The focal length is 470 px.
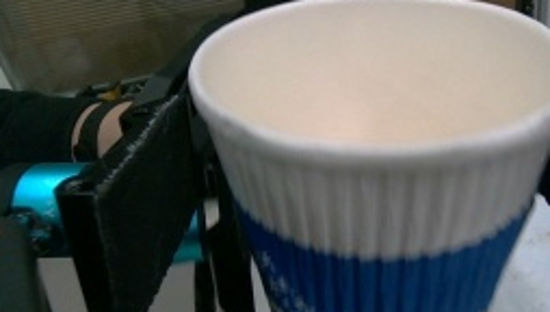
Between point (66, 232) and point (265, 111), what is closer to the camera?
point (66, 232)

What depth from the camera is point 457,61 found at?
9.6 centimetres

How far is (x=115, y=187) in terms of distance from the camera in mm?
75

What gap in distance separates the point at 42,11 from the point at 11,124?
6.946ft

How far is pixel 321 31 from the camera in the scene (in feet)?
0.34

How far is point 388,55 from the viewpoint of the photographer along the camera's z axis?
0.335 feet

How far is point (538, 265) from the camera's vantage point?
27.7 centimetres

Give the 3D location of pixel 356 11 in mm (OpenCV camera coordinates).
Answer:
(18, -32, 102)

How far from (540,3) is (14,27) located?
2242mm

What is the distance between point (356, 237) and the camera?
0.222 ft

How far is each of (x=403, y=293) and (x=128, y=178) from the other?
0.05 metres

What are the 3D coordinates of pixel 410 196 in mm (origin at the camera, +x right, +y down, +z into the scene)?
(18, 5, 62)

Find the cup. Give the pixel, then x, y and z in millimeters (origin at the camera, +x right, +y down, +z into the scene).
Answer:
(384, 245), at (16, 13, 68)

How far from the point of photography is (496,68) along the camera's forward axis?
90 millimetres

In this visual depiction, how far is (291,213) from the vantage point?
71 mm

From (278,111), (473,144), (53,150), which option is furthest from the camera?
(53,150)

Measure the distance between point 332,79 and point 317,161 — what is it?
4.6cm

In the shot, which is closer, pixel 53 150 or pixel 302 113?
pixel 302 113
